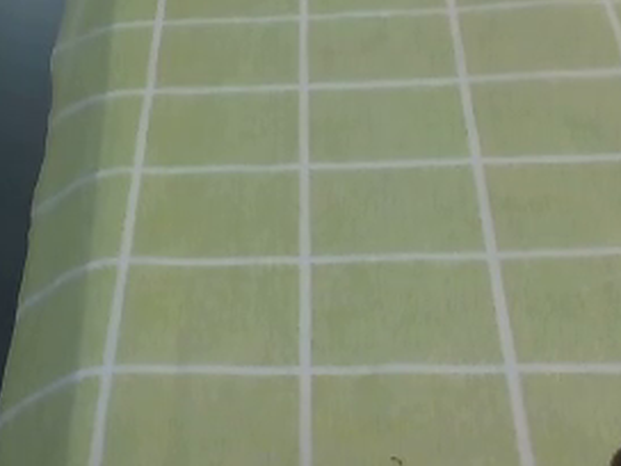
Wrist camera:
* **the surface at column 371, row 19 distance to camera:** 0.45 meters
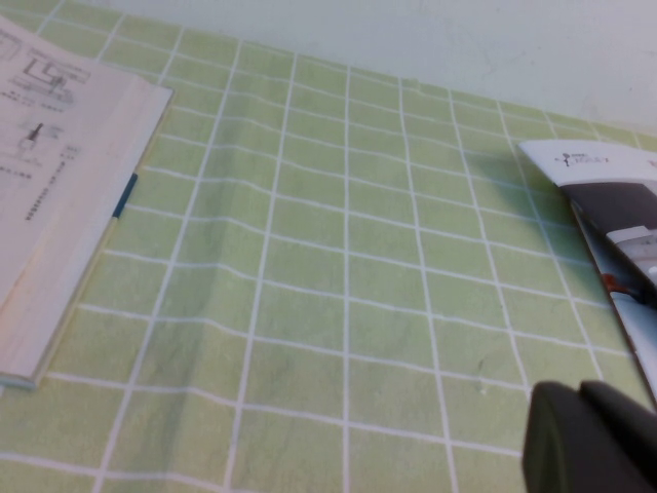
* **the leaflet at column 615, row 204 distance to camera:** 0.44 meters
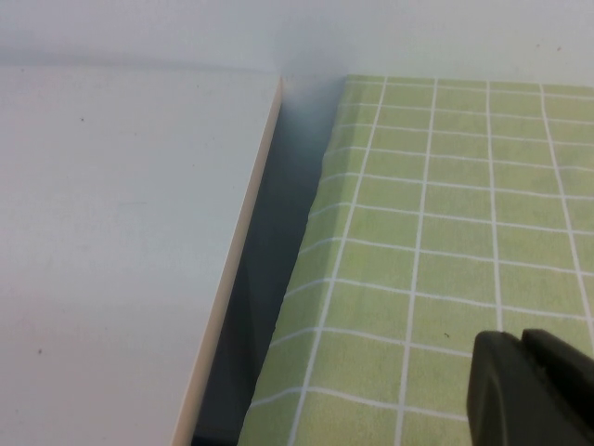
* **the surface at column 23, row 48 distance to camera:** 0.64 meters
